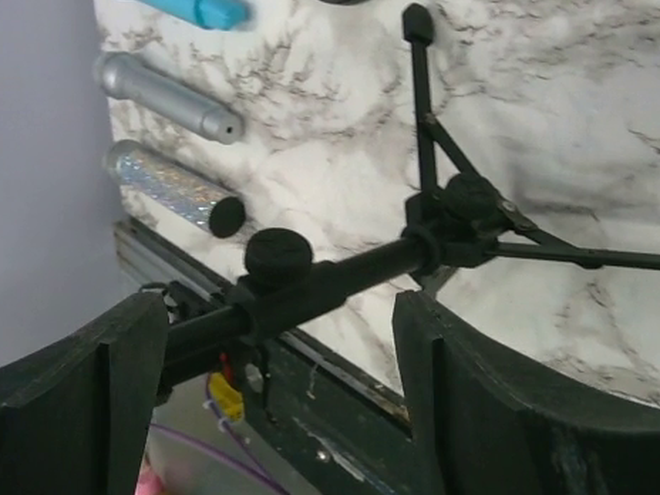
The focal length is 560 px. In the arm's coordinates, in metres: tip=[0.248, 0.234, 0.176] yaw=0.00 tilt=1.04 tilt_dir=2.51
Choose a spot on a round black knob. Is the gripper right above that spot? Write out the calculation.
Round black knob: at (278, 253)
Where the gripper would land: (591, 196)
Offset right in the picture ~ -0.024 m
Offset up in the picture ~ 0.002 m
Picture right, in the arm's axes = (cos(yaw), sin(yaw)) = (cos(0.00), sin(0.00)) = (1.000, 0.000)
Picture up, in the arm's axes = (-sin(yaw), cos(yaw)) = (0.000, 1.000)
Move = offset right * picture right + offset up * picture up = -0.024 * (1.000, 0.000) + 0.002 * (0.000, 1.000) = (-0.024, 0.002) m
Target = tip + move = (0.248, 0.234) + (-0.024, 0.002) = (0.224, 0.236) m
Distance to move = sqrt((-0.024)**2 + 0.002**2) = 0.024 m
Lined up (within 0.02 m)? 0.024 >= 0.02, so no
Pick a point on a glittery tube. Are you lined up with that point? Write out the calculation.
Glittery tube: at (174, 185)
Where the gripper would land: (591, 196)
Offset right in the picture ~ -0.360 m
Offset up in the picture ~ -0.066 m
Picture right, in the arm's axes = (cos(yaw), sin(yaw)) = (cos(0.00), sin(0.00)) = (1.000, 0.000)
Picture up, in the arm's axes = (-sin(yaw), cos(yaw)) = (0.000, 1.000)
Move = offset right * picture right + offset up * picture up = -0.360 * (1.000, 0.000) + (-0.066) * (0.000, 1.000) = (-0.360, -0.066) m
Target = tip + move = (0.248, 0.234) + (-0.360, -0.066) = (-0.112, 0.168) m
Distance to move = sqrt((-0.360)**2 + (-0.066)**2) = 0.366 m
Lined up (within 0.02 m)? 0.366 >= 0.02, so no
